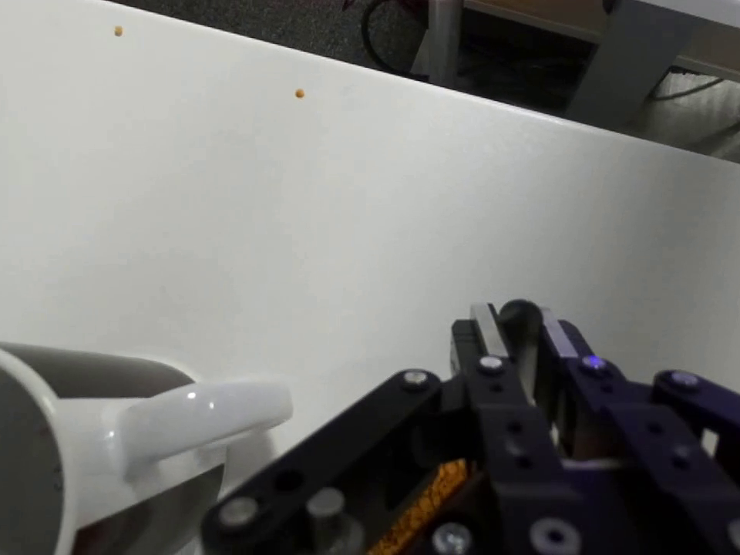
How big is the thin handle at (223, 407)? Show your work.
Real span ~ 5.4 cm
Edges: (121, 440), (287, 388)
Apparent span = sqrt((287 - 121)**2 + (440 - 388)**2) = 174 px
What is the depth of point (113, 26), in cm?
26.6
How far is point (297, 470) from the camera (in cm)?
9.1
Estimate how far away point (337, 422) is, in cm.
10.5
